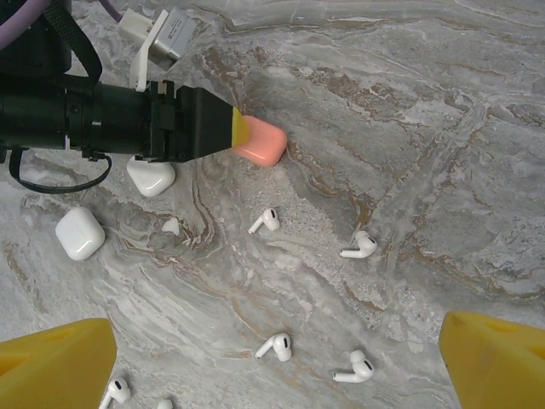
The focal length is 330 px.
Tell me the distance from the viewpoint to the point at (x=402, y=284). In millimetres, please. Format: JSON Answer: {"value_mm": 282}
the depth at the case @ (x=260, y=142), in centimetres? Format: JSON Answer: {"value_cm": 34.2}
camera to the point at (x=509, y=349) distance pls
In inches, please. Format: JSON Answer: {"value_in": 2.7}
